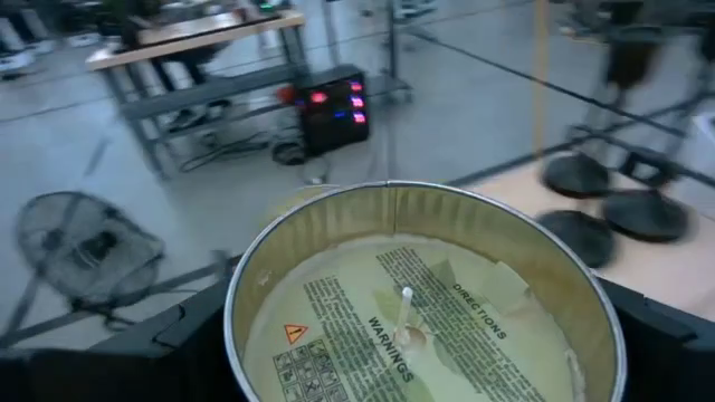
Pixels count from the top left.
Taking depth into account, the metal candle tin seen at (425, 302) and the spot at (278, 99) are 2.79 m apart.
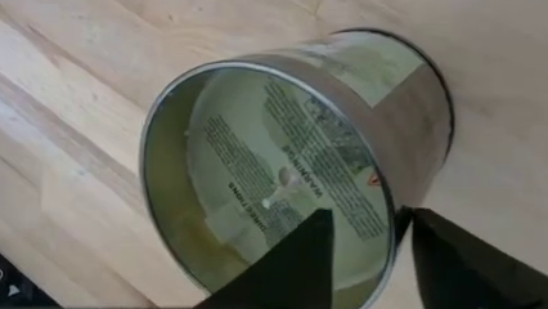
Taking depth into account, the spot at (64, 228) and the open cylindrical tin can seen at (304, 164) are 0.28 m apart.
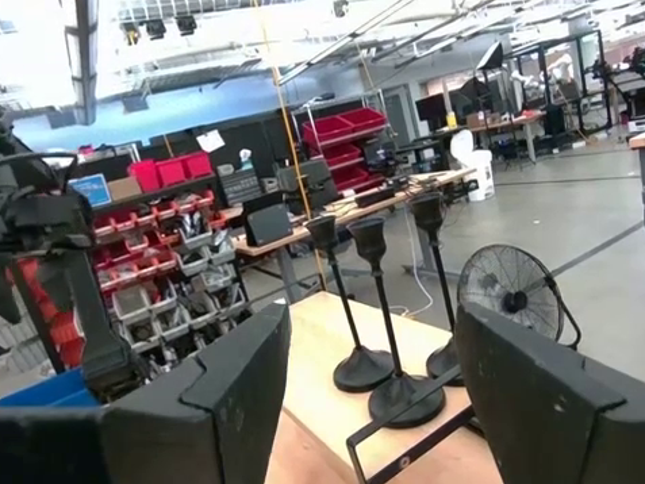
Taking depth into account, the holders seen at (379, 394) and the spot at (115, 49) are 4.83 m apart.
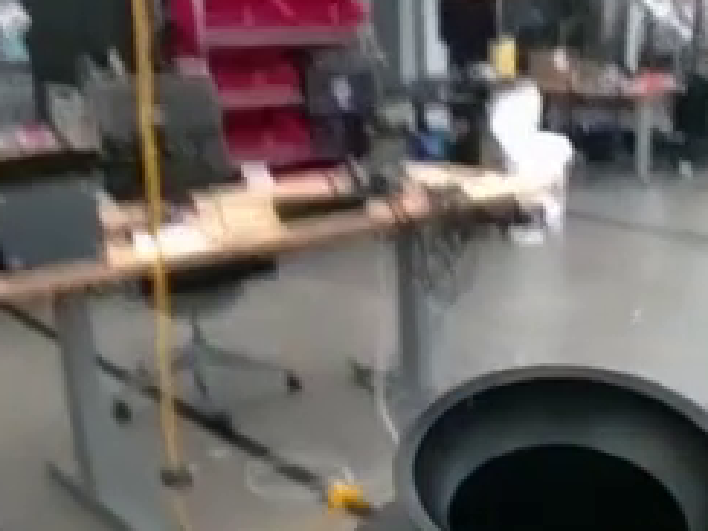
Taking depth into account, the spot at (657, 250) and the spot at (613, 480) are 5.14 m apart.
